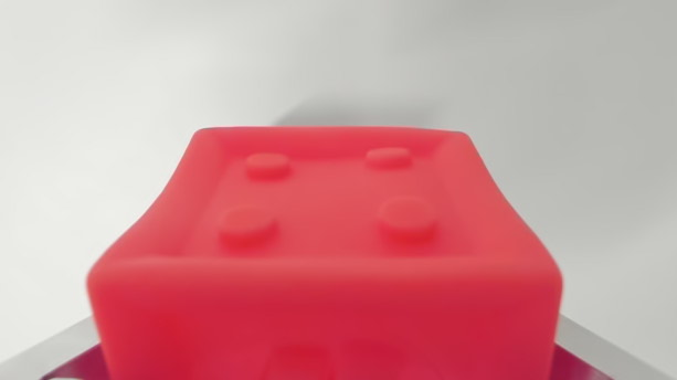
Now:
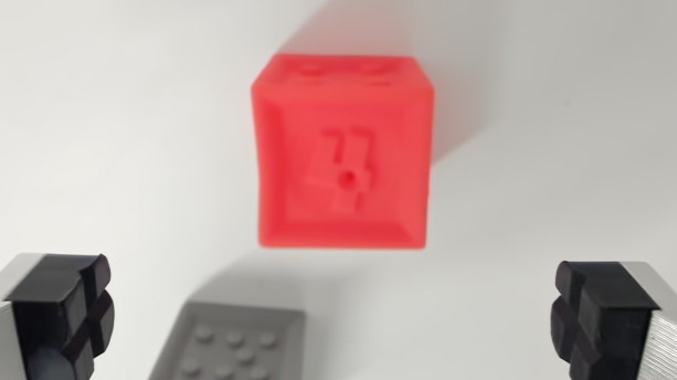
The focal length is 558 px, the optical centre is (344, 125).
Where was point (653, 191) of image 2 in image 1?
out of view
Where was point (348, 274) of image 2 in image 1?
[408, 122]
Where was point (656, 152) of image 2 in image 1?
out of view
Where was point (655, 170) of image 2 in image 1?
out of view
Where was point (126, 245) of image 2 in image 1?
[177, 99]
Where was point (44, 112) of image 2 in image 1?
out of view
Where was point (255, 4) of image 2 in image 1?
out of view
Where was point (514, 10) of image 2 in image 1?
out of view
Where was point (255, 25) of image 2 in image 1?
out of view
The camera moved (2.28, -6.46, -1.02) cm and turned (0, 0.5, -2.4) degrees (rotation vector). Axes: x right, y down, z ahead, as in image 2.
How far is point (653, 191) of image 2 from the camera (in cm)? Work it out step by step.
In image 1: out of view, so can't triangulate
Estimated depth ≈ 22.8 cm
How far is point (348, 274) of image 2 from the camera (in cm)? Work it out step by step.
In image 1: (408, 122)
Lens distortion: small
With the camera's turn undone = (408, 122) rotated by (0, -0.5, 2.4) degrees = (403, 125)
Disparity in y = 125 - 274 = -149 px
Pixels from centre = 125 - 125 = 0 px
Depth = (focal length × move down - pixels from centre × move ahead) / disparity = (558 × (-6.46) - 0 × (-1.02)) / (-149) = (-3604.68 - 0) / (-149) = -3604.68 / (-149) = 24.2 cm
